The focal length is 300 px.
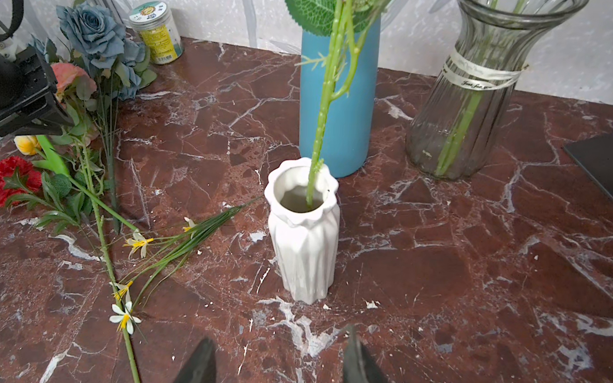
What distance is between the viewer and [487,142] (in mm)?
375

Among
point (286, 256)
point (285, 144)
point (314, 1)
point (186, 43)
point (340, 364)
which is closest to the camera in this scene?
point (314, 1)

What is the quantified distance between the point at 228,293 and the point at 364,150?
24.6 cm

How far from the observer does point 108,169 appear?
44.1 centimetres

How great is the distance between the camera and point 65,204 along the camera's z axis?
0.428 meters

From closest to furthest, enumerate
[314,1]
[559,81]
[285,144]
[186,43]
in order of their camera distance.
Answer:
[314,1], [285,144], [559,81], [186,43]

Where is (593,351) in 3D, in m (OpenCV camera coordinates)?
(0.276, 0.144, 0.326)

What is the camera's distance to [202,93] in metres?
0.553

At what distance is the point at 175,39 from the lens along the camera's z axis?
0.597m

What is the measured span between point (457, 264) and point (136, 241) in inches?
15.44

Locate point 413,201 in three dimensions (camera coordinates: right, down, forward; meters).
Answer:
(0.140, 0.012, 0.417)

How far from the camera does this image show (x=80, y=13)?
435 millimetres

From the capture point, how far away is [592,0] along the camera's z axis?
0.431 meters

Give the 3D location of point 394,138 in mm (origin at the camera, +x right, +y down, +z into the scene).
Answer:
(133, -77, 476)

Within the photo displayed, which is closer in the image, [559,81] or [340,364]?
[340,364]

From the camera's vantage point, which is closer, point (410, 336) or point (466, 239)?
point (410, 336)

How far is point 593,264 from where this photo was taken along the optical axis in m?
0.371

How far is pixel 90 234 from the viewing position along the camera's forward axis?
0.402m

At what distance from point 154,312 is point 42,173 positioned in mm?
335

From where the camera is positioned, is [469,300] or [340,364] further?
[469,300]

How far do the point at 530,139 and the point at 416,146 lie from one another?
0.184m

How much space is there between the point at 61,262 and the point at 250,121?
1.108 ft

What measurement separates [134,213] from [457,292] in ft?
1.411
